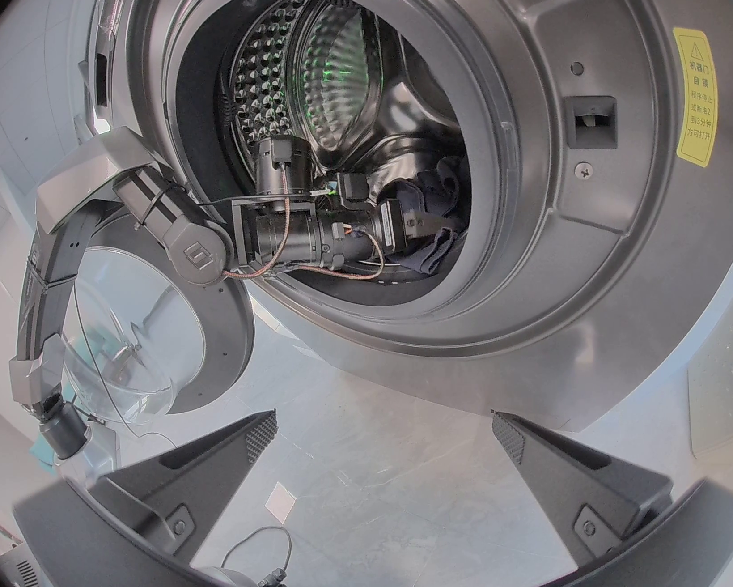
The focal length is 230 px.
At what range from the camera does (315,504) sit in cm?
39.8

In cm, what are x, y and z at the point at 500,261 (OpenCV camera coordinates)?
(7.8, -1.9, 12.3)

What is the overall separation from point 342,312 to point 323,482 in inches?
16.80

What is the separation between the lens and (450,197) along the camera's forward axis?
0.264m

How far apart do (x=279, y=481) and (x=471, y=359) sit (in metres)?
0.585

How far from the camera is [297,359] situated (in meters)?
0.746

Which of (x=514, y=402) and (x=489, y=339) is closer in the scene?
(x=489, y=339)

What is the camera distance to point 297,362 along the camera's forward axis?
0.734 m

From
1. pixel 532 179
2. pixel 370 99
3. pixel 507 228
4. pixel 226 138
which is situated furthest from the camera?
pixel 370 99

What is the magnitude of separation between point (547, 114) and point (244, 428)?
0.169 metres

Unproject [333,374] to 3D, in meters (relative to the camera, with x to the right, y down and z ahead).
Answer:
(-0.094, 0.230, 0.634)

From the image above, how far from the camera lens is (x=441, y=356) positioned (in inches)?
9.97

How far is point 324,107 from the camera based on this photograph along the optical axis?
0.373m

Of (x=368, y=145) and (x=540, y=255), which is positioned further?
(x=368, y=145)

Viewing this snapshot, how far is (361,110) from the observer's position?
338 millimetres

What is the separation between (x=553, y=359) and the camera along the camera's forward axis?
0.513 ft

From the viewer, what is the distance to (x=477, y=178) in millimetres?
94

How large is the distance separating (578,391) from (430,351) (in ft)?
0.559

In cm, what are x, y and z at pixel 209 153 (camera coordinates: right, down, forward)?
(-17.9, -15.8, 21.0)

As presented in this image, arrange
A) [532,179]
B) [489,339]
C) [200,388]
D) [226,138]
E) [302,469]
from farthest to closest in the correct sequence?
[302,469] > [200,388] > [226,138] > [489,339] > [532,179]

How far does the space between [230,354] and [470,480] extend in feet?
1.593

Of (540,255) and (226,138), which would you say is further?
(226,138)

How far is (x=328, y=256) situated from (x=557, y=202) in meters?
0.177
